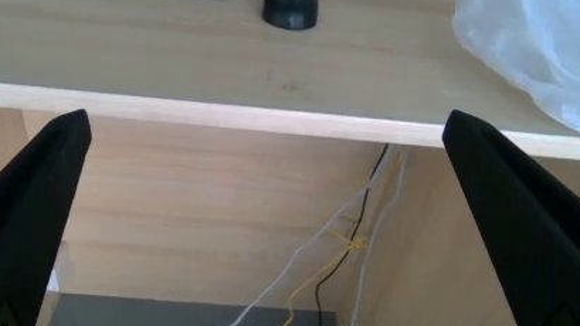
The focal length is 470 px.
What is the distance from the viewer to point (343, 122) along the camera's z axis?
1.035ft

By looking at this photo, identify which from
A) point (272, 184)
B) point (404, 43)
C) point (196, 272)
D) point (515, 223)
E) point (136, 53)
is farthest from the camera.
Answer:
point (196, 272)

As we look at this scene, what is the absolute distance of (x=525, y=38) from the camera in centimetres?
35.9

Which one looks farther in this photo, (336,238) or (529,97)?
(336,238)

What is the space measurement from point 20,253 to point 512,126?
1.075ft

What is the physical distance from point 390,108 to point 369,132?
1.03 inches

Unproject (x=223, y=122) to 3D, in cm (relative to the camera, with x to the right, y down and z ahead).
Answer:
(-4.6, -2.6, 30.8)

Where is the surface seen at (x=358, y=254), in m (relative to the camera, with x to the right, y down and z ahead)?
(0.152, 0.215, 1.117)

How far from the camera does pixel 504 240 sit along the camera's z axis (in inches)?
4.33

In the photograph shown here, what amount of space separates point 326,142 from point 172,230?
1.367ft

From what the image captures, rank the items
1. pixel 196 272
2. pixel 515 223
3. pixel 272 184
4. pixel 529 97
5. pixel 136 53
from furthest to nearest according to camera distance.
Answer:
pixel 196 272
pixel 272 184
pixel 529 97
pixel 136 53
pixel 515 223

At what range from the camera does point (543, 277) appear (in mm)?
96

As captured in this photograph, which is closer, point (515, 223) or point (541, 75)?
point (515, 223)

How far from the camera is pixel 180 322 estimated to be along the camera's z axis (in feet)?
3.80

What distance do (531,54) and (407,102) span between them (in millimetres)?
100

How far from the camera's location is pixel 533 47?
0.36 metres

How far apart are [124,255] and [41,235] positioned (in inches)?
42.96

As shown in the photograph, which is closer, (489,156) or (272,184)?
(489,156)

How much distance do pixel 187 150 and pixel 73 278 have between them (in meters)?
0.53

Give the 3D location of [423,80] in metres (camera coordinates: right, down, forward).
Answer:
(0.104, -0.066, 0.381)

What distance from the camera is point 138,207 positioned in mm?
1012

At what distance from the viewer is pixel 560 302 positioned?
0.09 metres

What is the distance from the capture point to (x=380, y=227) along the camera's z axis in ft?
3.38
